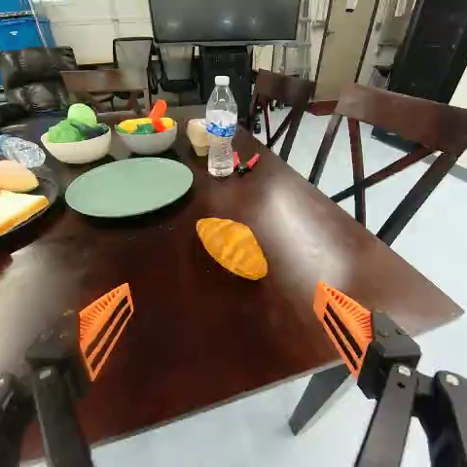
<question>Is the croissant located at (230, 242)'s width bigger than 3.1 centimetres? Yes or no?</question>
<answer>Yes.</answer>
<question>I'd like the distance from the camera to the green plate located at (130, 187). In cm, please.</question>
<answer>~49.9 centimetres.</answer>
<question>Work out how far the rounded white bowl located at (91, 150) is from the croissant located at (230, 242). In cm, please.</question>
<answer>~49.4 centimetres.</answer>
